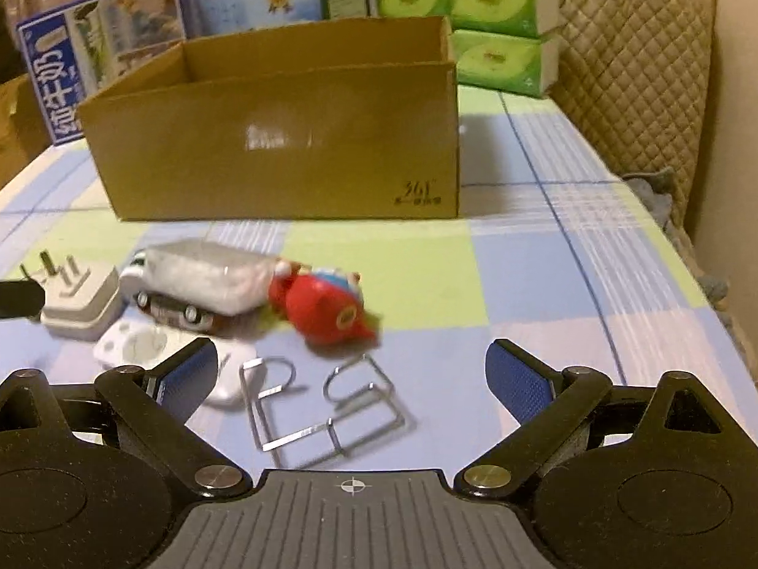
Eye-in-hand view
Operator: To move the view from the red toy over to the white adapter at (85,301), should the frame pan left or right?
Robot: Left.
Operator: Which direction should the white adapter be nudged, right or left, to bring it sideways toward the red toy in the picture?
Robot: Right.
